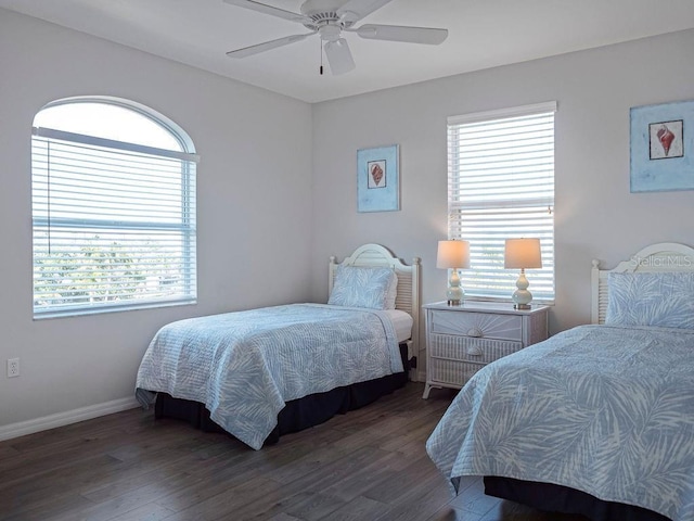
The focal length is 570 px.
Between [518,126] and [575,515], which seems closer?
[575,515]

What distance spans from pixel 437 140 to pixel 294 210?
1537 mm

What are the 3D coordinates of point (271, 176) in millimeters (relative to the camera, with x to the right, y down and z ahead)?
(-695, -775, 5281)

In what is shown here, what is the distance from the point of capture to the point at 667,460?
2053 mm

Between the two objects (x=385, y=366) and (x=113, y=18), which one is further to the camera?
(x=385, y=366)

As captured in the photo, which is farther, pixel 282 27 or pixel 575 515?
pixel 282 27

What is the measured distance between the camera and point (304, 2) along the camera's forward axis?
10.8ft

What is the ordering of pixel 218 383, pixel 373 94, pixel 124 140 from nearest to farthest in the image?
pixel 218 383 → pixel 124 140 → pixel 373 94

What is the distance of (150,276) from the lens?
4320mm

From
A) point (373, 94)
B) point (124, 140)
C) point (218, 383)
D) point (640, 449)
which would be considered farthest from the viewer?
point (373, 94)

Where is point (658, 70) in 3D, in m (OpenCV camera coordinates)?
(2.10, -1.28, 3.86)

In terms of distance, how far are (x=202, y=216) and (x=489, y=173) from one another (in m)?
2.34

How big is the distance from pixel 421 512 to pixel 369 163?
340cm

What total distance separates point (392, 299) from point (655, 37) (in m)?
2.67

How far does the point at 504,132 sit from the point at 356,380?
88.6 inches

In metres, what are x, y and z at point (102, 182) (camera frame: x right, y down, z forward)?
(-1.72, -0.54, 4.02)

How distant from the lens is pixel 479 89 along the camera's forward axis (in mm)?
4625

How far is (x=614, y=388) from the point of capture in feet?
7.35

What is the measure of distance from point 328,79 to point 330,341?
2324mm

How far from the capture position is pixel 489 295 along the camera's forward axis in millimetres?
4590

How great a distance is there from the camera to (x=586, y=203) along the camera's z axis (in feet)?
13.6

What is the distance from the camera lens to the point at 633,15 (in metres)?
3.53

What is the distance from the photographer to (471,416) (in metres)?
2.54
